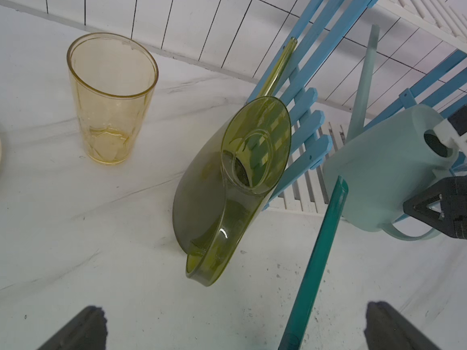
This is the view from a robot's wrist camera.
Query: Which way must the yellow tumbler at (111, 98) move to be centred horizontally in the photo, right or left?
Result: right
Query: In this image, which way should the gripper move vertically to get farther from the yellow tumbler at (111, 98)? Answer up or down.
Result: down
